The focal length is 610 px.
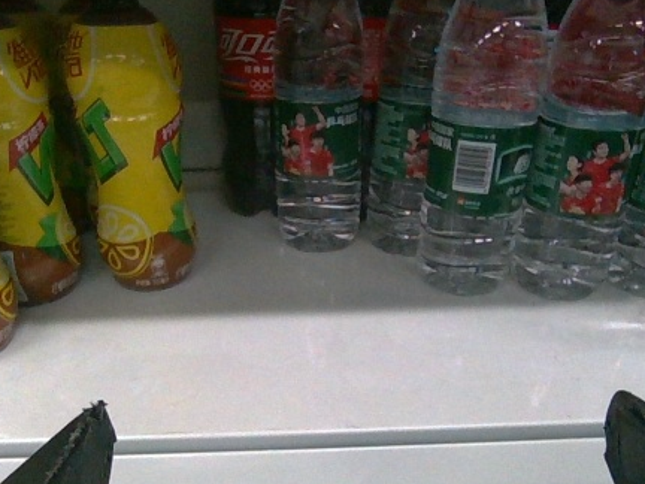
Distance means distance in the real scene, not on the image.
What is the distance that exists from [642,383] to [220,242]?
308 millimetres

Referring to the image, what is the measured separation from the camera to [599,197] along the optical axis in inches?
14.45

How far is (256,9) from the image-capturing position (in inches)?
17.35

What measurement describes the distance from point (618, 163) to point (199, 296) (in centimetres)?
27.1

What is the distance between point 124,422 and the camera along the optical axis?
0.293 meters

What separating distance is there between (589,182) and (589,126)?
0.034 metres

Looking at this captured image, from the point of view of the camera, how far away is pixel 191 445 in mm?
286

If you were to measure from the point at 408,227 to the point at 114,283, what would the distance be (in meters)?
0.216

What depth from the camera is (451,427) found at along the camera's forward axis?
29.5 cm

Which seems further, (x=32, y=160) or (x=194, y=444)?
(x=32, y=160)

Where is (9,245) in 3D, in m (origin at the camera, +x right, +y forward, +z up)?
(-0.192, 0.362, -0.002)

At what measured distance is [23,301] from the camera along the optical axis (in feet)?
1.249

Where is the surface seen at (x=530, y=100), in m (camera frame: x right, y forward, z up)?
(0.119, 0.356, 0.080)

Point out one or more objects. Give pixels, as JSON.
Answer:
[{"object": "water", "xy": [485, 148]}]

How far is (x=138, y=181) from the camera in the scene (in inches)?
14.56

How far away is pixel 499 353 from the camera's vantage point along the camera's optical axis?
13.84 inches

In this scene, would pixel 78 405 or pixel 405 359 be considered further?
pixel 405 359

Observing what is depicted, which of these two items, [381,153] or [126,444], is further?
[381,153]
